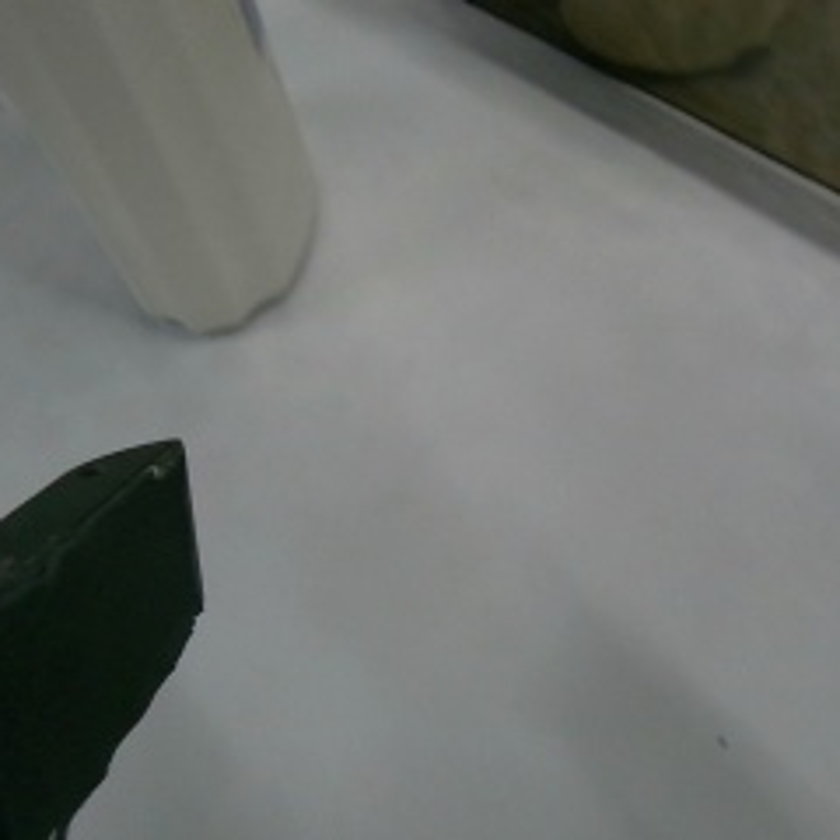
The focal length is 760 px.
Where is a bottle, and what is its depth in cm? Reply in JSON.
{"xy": [155, 159], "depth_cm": 16.7}
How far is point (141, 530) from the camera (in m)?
0.075
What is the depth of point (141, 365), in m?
0.205
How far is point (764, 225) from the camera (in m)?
0.220
